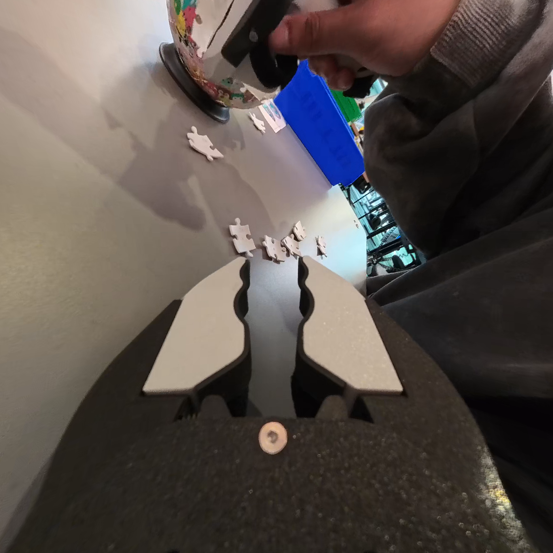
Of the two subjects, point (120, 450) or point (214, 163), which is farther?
point (214, 163)

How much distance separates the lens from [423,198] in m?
0.243

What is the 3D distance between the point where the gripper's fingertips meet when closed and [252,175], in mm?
188

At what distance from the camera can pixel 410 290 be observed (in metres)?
0.305

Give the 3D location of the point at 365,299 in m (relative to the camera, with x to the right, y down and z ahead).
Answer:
(0.036, 0.009, 0.094)

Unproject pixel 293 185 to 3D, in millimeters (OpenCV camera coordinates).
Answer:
(30, -155, 397)

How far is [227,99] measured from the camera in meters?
0.250

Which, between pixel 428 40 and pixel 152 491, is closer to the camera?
pixel 152 491

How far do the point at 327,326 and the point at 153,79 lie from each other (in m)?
0.267

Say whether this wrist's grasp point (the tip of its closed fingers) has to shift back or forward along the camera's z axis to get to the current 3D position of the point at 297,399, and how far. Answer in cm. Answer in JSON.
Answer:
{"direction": "forward", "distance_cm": 4.2}

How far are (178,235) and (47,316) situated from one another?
8.4 cm

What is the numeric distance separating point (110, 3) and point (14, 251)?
0.862 ft

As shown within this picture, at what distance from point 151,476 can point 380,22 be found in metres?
0.238

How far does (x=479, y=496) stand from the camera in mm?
44

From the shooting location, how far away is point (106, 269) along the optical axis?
11.6 centimetres

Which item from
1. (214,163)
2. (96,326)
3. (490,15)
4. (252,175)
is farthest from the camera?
(252,175)

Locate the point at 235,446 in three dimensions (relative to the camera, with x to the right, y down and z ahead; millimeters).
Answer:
(-8, 35, 48)

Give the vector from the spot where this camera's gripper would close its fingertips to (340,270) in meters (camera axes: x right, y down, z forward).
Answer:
(0.116, -0.001, 0.270)

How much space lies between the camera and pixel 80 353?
95mm

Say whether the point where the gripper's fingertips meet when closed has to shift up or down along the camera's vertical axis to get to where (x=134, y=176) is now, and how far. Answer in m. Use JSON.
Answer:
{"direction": "up", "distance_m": 0.056}

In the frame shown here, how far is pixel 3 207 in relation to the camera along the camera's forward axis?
9.5cm

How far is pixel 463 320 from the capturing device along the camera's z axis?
0.723 feet

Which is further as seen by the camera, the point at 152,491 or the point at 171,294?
the point at 171,294

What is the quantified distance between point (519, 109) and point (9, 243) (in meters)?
0.300

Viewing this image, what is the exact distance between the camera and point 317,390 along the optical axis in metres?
0.071

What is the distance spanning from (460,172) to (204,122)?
0.847 ft

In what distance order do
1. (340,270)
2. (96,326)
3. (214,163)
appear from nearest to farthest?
(96,326), (214,163), (340,270)
